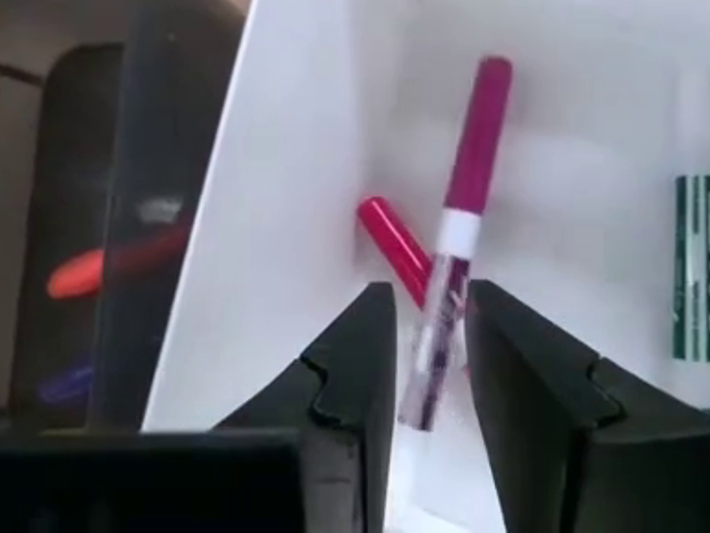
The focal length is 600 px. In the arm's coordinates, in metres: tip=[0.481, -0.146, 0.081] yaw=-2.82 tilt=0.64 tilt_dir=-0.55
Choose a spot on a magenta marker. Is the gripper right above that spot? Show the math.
Magenta marker: at (458, 221)
Where the gripper would land: (526, 293)
Gap right in the image ≈ -0.015 m
Gap up in the image ≈ 0.021 m
Image right, in the arm's axes = (cos(yaw), sin(yaw)) = (cos(-2.82), sin(-2.82)) = (-0.949, -0.316)
Image up, in the arm's axes = (-sin(yaw), cos(yaw)) = (0.316, -0.949)
Move = gap right * image right + gap up * image up = -0.015 * (-0.949, -0.316) + 0.021 * (0.316, -0.949) = (0.021, -0.015) m
New position = tip + move = (0.481, -0.146) + (0.021, -0.015) = (0.502, -0.161) m
Length of the move = sqrt(0.021^2 + (-0.015)^2) = 0.026 m
Lined up (within 0.02 m)? 0.026 >= 0.02, so no
